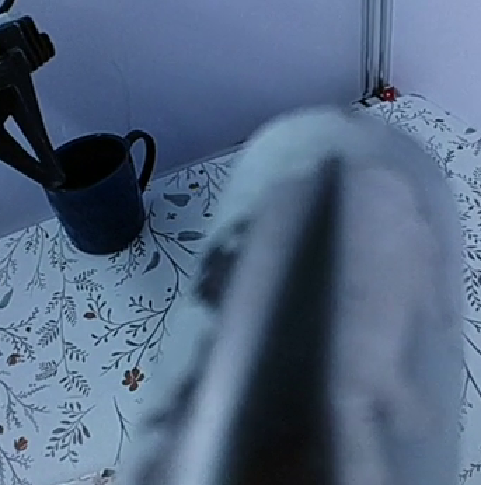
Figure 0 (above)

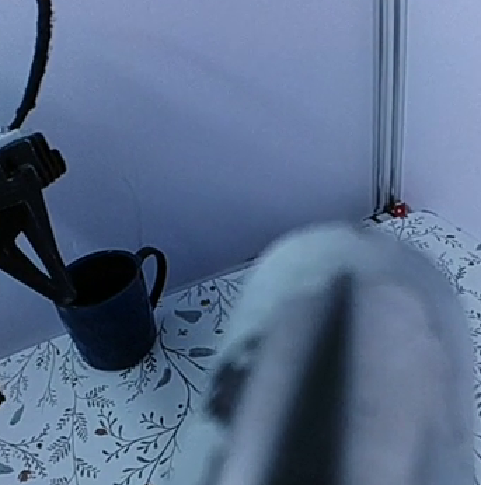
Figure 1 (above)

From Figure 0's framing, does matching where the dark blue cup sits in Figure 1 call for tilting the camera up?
Yes
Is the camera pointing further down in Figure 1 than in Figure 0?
No
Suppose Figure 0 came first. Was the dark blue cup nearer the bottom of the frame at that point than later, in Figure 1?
No
